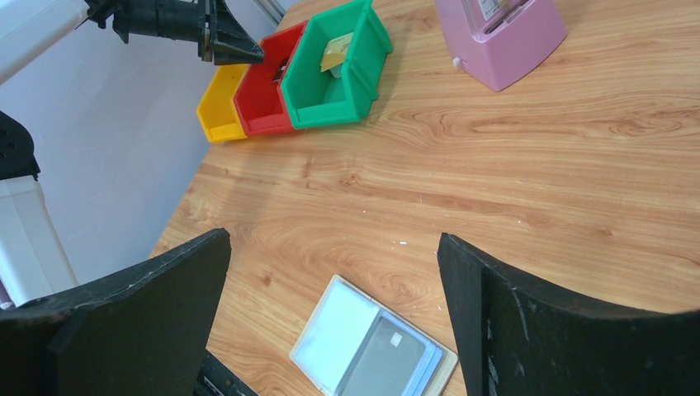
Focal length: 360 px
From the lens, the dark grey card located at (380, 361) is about 32.1 centimeters away.
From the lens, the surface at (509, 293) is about 8.5 centimeters away.
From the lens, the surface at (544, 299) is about 7.7 centimeters away.
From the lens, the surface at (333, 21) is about 54.8 centimeters away.
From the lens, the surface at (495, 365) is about 9.3 centimeters away.
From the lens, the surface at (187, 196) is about 69.9 centimeters away.
